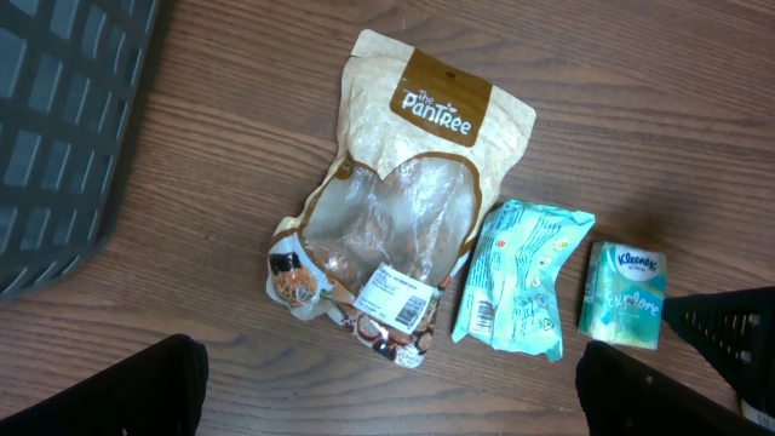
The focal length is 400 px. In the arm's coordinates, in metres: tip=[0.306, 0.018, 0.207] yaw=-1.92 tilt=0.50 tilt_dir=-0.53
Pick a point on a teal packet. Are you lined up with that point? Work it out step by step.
Teal packet: at (534, 234)
Spot straight below the gripper: (362, 276)
Offset right in the picture ≈ 0.124 m
Offset up in the picture ≈ 0.030 m
Picture right, in the arm's axes = (cos(yaw), sin(yaw)) = (cos(-1.92), sin(-1.92)) = (-0.342, -0.940)
Picture up, in the arm's axes = (-sin(yaw), cos(yaw)) = (0.940, -0.342)
Move = offset right * picture right + offset up * picture up = 0.124 * (-0.342, -0.940) + 0.030 * (0.940, -0.342) = (-0.014, -0.127) m
New position = tip + move = (0.306, 0.018) + (-0.014, -0.127) = (0.292, -0.109) m
Distance to move = sqrt((-0.014)^2 + (-0.127)^2) = 0.128 m
Lined up (within 0.02 m)? 0.128 >= 0.02, so no
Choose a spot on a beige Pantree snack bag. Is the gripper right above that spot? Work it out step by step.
Beige Pantree snack bag: at (367, 254)
Spot straight below the gripper: (362, 276)
Offset right in the picture ≈ 0.003 m
Offset up in the picture ≈ 0.016 m
Picture right, in the arm's axes = (cos(yaw), sin(yaw)) = (cos(-1.92), sin(-1.92)) = (-0.342, -0.940)
Picture up, in the arm's axes = (-sin(yaw), cos(yaw)) = (0.940, -0.342)
Move = offset right * picture right + offset up * picture up = 0.003 * (-0.342, -0.940) + 0.016 * (0.940, -0.342) = (0.014, -0.008) m
New position = tip + move = (0.306, 0.018) + (0.014, -0.008) = (0.320, 0.010) m
Distance to move = sqrt(0.014^2 + (-0.008)^2) = 0.016 m
Lined up (within 0.02 m)? 0.016 < 0.02, so yes
